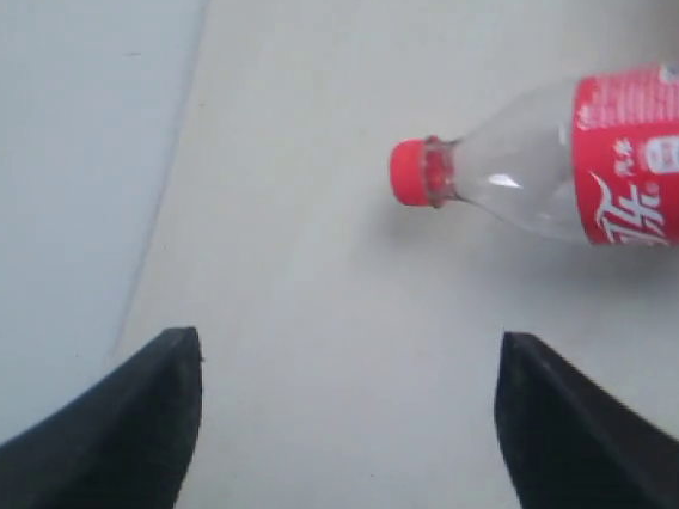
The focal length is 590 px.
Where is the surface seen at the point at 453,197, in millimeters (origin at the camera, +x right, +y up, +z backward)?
(50, 25, -257)

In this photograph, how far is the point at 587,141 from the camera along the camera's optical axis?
19.4 cm

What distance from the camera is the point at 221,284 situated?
1.331 feet

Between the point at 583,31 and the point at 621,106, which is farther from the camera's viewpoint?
the point at 583,31

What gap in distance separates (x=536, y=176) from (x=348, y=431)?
8.60 inches

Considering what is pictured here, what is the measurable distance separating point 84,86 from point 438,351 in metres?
0.242

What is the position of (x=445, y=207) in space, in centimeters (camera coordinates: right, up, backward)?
(5.4, 2.4, -29.8)

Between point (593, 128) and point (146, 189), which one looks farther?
point (146, 189)

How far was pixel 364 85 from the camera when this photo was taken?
1.005 ft

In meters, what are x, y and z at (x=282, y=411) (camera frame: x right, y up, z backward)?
(-0.037, -0.103, -0.398)

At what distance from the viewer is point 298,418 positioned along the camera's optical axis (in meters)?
0.391

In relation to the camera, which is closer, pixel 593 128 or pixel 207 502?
pixel 593 128

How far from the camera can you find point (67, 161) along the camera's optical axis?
34.6cm

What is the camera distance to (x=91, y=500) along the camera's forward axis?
0.075 m

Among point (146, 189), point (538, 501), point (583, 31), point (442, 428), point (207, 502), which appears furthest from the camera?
point (207, 502)

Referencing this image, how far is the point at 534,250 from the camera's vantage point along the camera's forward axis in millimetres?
277

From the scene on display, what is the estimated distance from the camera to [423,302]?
31.9 cm

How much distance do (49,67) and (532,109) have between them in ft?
0.791

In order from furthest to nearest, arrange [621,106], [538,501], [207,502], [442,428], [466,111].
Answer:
[207,502] > [442,428] > [466,111] > [621,106] > [538,501]

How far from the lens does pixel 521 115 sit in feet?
0.705

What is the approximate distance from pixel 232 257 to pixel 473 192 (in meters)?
0.201

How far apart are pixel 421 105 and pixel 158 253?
0.240 meters

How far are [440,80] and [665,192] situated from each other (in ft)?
0.418
